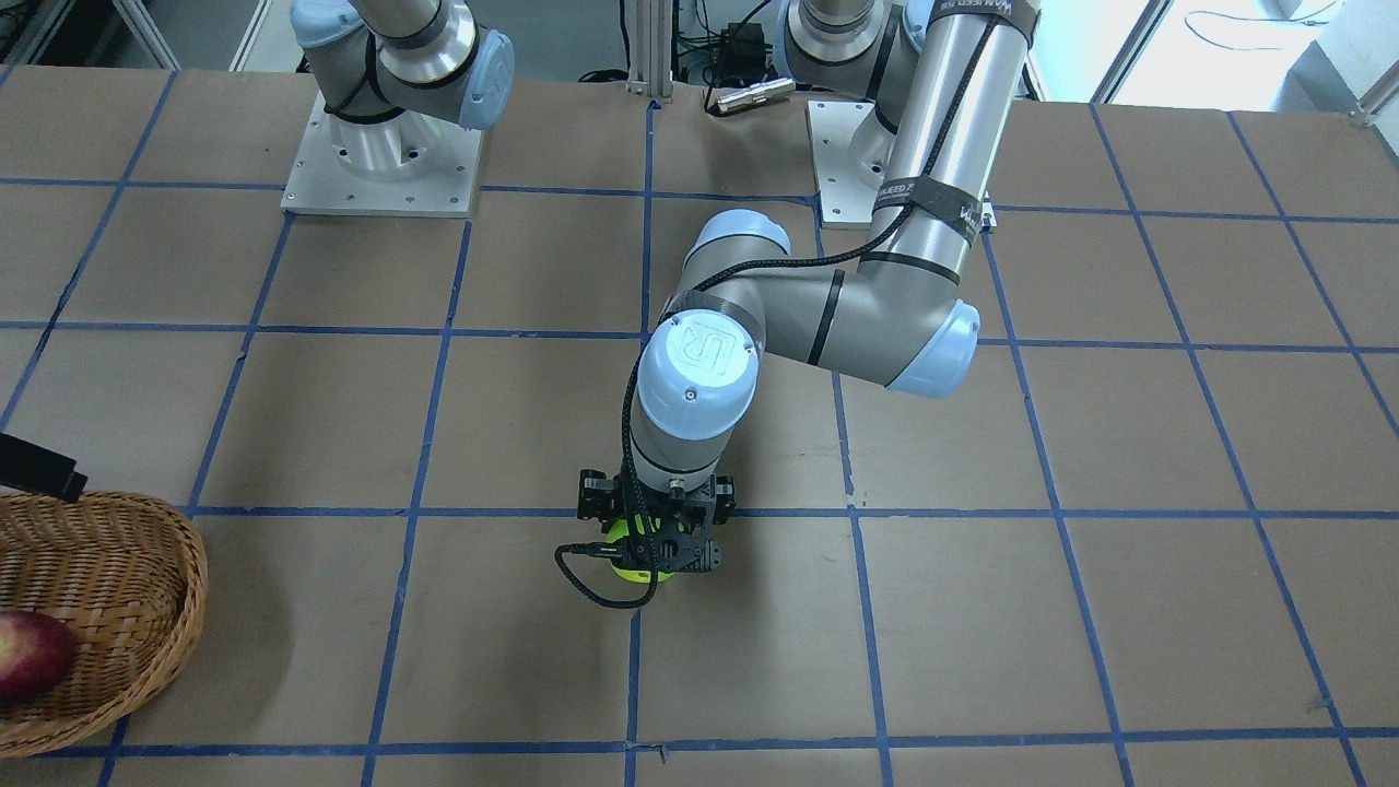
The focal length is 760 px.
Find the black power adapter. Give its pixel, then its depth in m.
(740, 48), 2.238 m
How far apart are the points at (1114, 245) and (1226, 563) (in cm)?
46.6
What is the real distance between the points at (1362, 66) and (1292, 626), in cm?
236.5
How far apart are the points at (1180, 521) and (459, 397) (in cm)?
85.4
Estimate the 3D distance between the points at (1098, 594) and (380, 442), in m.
0.82
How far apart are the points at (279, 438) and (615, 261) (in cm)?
46.2
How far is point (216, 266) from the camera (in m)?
0.99
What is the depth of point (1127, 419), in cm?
94.3
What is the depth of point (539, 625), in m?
0.79
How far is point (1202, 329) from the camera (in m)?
1.02
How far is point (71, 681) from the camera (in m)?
0.72
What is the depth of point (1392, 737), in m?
0.77
